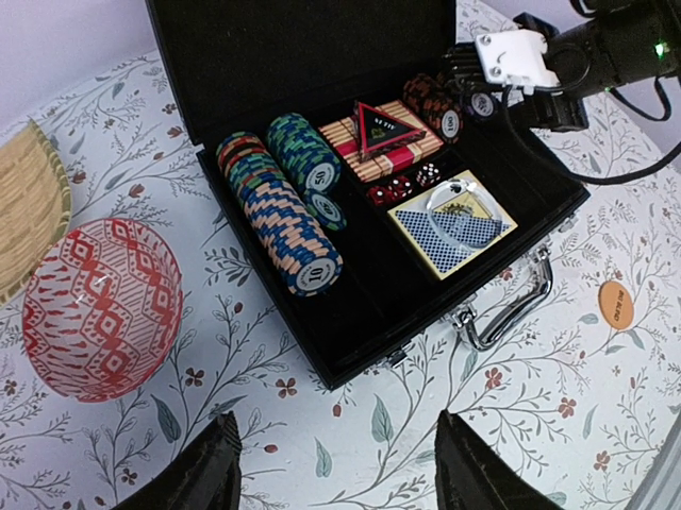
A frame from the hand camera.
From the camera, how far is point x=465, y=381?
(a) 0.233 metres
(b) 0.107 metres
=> a
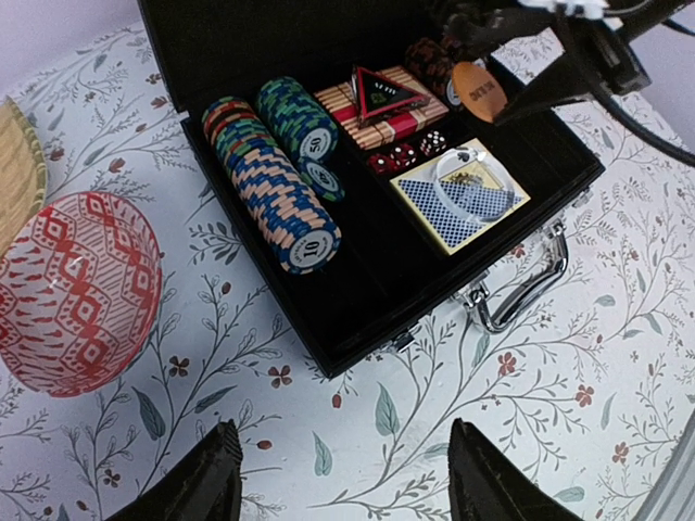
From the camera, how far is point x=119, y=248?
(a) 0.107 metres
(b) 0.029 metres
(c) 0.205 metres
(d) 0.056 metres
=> c
